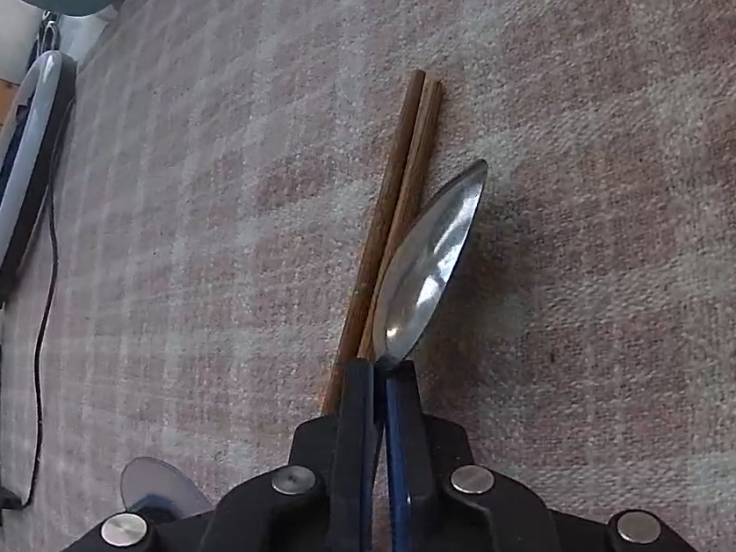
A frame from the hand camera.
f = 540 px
Give an estimate of the overall length of the metal spoon seen at 424,259. Give it in cm. Answer in JSON. -> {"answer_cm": 4.8}
What distance is the metal spoon seen at 424,259 from the camera at? Give it in cm. Answer in JSON. -> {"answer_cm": 11.8}
